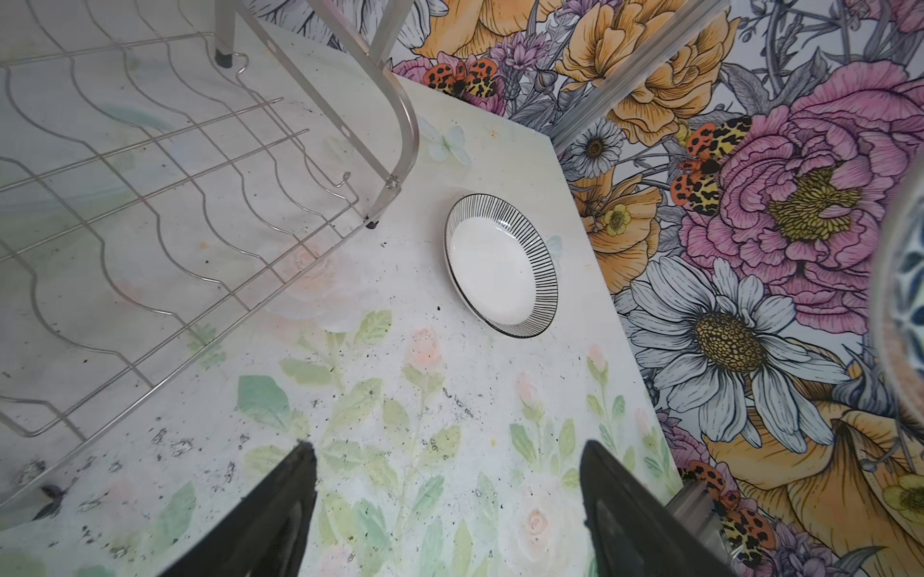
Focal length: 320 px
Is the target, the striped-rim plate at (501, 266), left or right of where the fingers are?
right

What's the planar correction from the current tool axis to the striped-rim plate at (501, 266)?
7.4 centimeters right and 11.5 centimeters down

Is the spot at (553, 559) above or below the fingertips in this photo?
below

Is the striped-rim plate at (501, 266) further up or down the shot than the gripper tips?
up

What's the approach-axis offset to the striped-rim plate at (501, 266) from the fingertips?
38.2 centimeters

